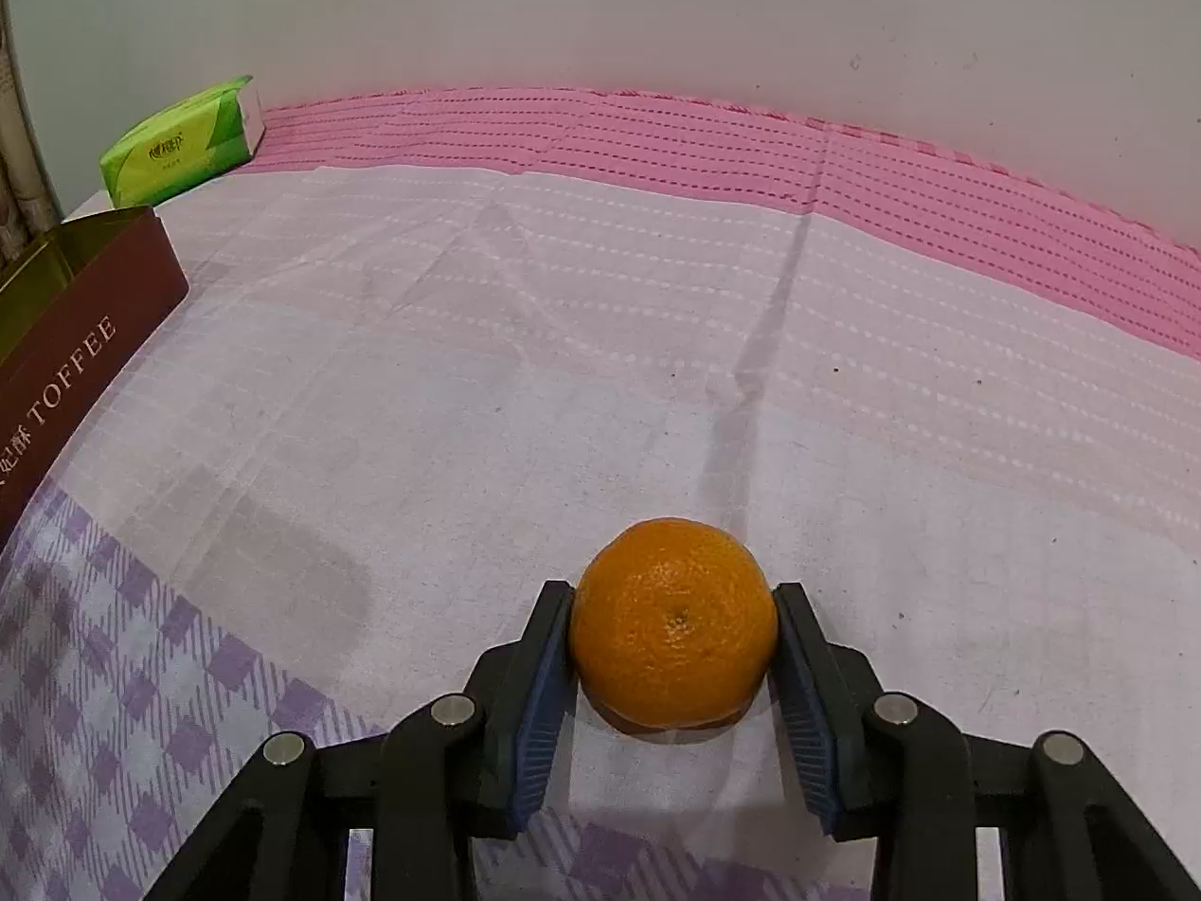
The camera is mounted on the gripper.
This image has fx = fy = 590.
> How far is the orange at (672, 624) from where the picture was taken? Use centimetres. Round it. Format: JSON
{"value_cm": 10}
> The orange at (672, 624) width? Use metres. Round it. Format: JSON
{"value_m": 0.04}
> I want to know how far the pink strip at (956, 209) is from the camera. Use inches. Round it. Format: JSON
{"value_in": 10}
